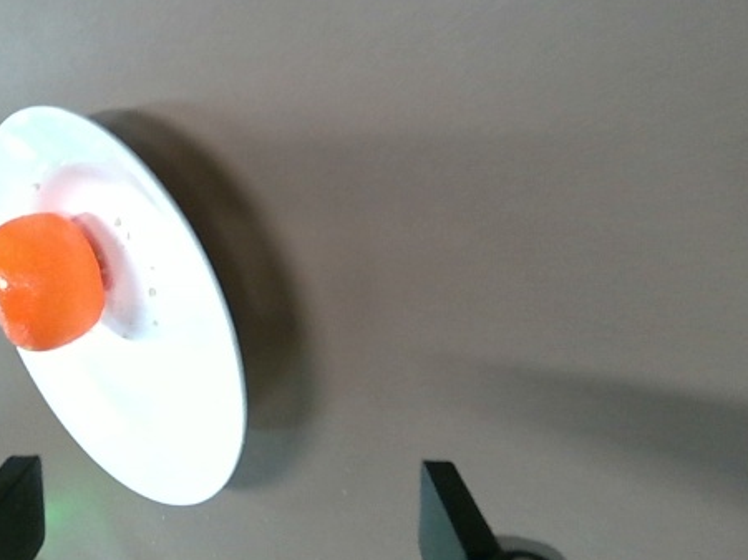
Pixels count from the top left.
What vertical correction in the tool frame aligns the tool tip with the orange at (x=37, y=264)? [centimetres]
Up by 3.1cm
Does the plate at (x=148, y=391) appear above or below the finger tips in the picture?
Above
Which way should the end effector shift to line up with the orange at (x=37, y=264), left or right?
Left
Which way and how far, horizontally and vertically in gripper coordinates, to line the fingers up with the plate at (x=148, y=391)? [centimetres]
Left by 5.9cm, down by 4.4cm
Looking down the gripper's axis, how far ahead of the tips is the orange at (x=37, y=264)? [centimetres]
About 15.4cm
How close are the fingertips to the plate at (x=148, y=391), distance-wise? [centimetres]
About 19.8cm
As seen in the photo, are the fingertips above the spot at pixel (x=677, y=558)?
Yes
